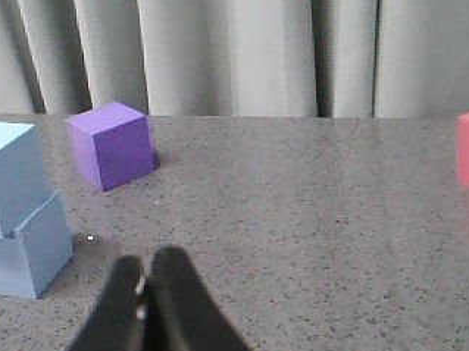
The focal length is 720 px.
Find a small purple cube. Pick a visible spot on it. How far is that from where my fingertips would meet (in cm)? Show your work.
Where the fingertips would meet: pixel (162, 307), depth ≈ 11.7 cm
Small purple cube: pixel (111, 137), depth ≈ 67.4 cm
Ahead = object depth - fingertip depth = 67.4 - 11.7 = 55.7 cm
Right of the fingertips ≈ -3.4 cm
Down from the fingertips ≈ -0.6 cm
Straight-line distance = √(ahead² + right² + down²) = √(55.7² + (-3.4)² + (-0.6)²) = 55.8 cm
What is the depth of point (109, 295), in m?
0.10
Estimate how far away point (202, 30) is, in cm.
82.1
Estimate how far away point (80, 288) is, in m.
0.54
